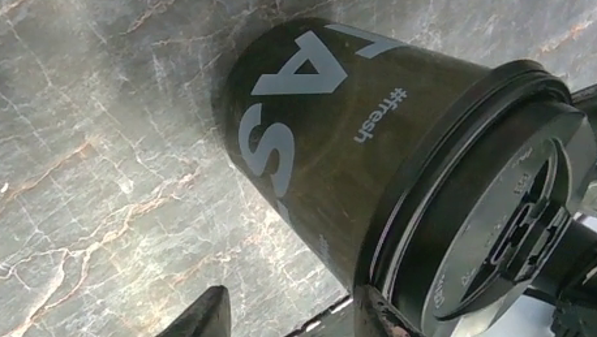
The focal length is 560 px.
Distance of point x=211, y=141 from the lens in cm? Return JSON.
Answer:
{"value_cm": 21.9}
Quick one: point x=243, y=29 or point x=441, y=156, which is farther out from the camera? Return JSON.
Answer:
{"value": "point x=243, y=29"}
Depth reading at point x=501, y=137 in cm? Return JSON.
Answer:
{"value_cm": 14.1}
